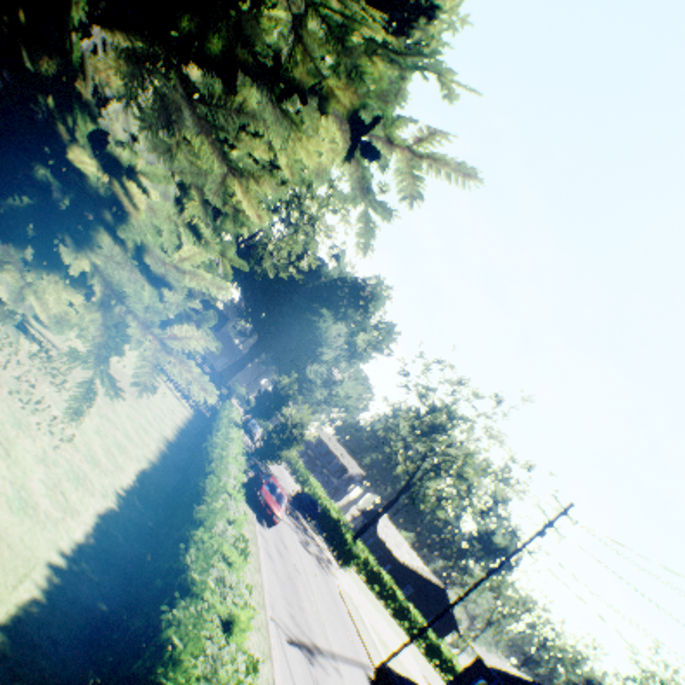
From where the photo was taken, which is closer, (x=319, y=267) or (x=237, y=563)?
(x=237, y=563)

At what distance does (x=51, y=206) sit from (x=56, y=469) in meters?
6.13

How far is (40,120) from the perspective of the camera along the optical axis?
491 cm

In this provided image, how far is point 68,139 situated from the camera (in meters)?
4.74

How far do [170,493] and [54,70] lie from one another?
12436 mm

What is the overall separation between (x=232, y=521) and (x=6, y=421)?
479cm

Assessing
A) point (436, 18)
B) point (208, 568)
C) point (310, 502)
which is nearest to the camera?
point (208, 568)

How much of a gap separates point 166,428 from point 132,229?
17974 millimetres

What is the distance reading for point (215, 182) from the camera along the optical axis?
5.46m

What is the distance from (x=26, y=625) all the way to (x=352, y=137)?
20.7 feet

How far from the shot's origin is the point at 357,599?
39876 millimetres

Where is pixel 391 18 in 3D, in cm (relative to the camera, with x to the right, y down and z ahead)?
(129, -944, 1702)

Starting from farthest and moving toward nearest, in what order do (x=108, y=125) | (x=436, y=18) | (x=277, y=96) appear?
(x=436, y=18)
(x=277, y=96)
(x=108, y=125)

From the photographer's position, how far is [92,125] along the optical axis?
4.42m

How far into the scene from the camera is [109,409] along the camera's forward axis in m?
15.7

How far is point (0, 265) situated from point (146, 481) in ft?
33.6

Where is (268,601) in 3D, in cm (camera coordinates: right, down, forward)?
(-234, 802, 1659)

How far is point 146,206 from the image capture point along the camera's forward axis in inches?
180

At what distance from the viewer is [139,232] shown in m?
4.82

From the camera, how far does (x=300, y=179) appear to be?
16.2m

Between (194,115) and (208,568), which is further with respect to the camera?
(208,568)

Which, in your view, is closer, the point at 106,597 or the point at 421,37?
the point at 106,597

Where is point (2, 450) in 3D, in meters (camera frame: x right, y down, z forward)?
(-5.42, 1.72, 8.08)
